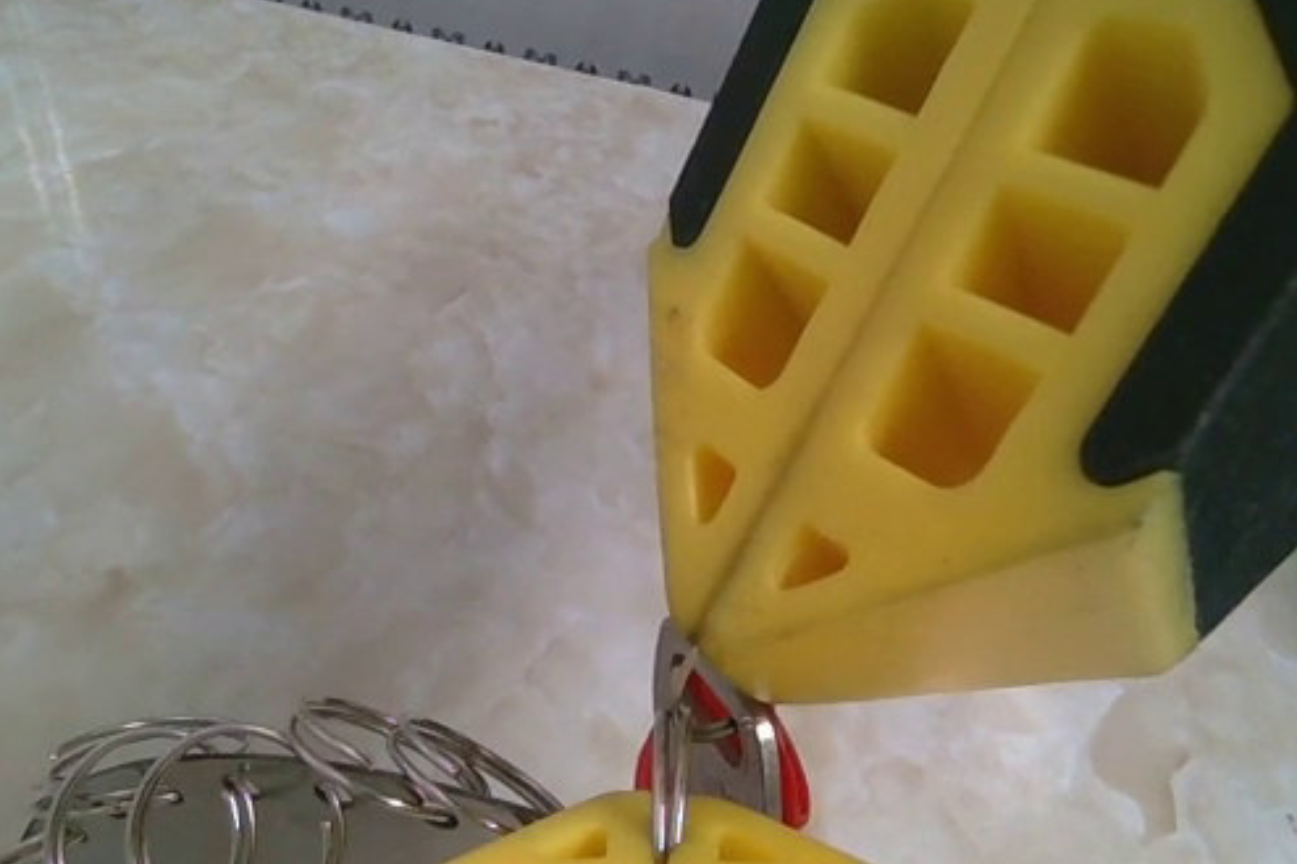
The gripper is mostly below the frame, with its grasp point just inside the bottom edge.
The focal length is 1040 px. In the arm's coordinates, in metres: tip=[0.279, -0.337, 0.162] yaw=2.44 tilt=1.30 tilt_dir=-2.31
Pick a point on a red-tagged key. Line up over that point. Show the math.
Red-tagged key: pixel (749, 765)
Where the gripper would land: (660, 850)
Error right in the image ≈ 0.007 m
Error up in the image ≈ 0.006 m
Image right, in the arm's axes = (cos(yaw), sin(yaw)) = (cos(2.44), sin(2.44)) = (-0.764, 0.645)
Image up, in the arm's axes = (-sin(yaw), cos(yaw)) = (-0.645, -0.764)
Move = error right · image right + error up · image up = 0.007 · (-0.764, 0.645) + 0.006 · (-0.645, -0.764) = (-0.009, 0.000) m
Goal = tip + move = (0.279, -0.337) + (-0.009, 0.000) = (0.270, -0.337) m
Distance to move = √((-0.009)² + 0.000²) = 0.009 m
Already lined up (within 0.02 m)? 0.009 < 0.02, so yes
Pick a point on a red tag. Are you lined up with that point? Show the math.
Red tag: pixel (707, 712)
Where the gripper would land: (660, 850)
Error right in the image ≈ 0.003 m
Error up in the image ≈ 0.009 m
Image right, in the arm's axes = (cos(yaw), sin(yaw)) = (cos(2.44), sin(2.44)) = (-0.764, 0.645)
Image up, in the arm's axes = (-sin(yaw), cos(yaw)) = (-0.645, -0.764)
Move = error right · image right + error up · image up = 0.003 · (-0.764, 0.645) + 0.009 · (-0.645, -0.764) = (-0.008, -0.005) m
Goal = tip + move = (0.279, -0.337) + (-0.008, -0.005) = (0.271, -0.342) m
Distance to move = √((-0.008)² + (-0.005)²) = 0.009 m
Lined up (within 0.02 m)? 0.009 < 0.02, so yes
